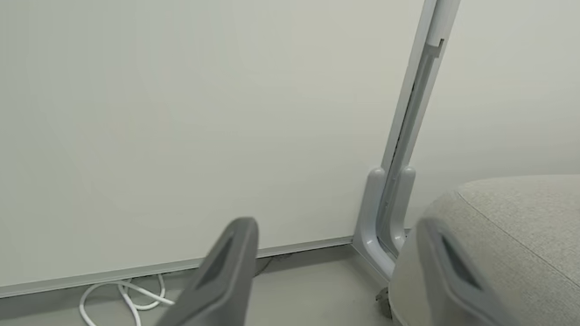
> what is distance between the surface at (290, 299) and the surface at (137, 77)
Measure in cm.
47.5
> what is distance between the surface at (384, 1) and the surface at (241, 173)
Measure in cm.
36.5
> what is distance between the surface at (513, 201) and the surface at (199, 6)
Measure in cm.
49.0
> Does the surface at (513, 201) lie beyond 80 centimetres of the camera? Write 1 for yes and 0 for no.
0
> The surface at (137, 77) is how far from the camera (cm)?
61.2
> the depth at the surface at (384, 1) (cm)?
69.5
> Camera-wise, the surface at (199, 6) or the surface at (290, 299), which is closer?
surface at (199, 6)
